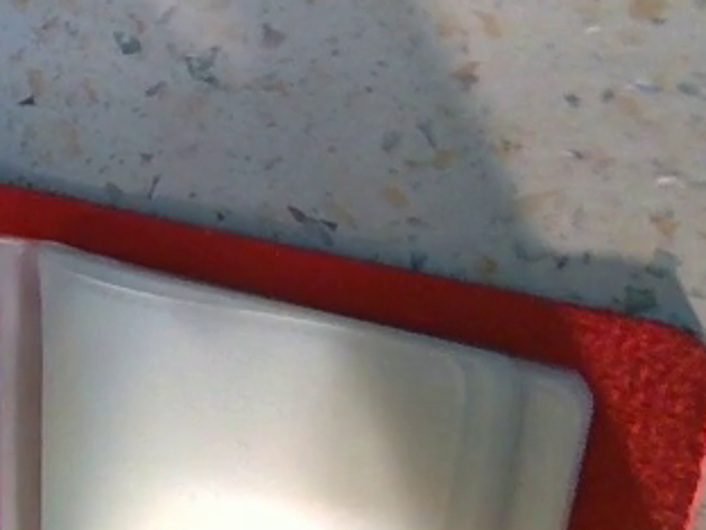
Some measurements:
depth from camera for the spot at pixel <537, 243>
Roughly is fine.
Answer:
Approx. 4 inches
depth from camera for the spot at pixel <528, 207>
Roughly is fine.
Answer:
Approx. 4 inches
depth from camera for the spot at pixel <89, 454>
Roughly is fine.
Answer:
Approx. 5 inches
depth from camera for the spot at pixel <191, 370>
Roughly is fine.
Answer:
Approx. 4 inches
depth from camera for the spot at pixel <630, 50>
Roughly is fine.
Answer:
Approx. 4 inches
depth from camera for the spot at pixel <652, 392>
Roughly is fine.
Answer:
Approx. 4 inches
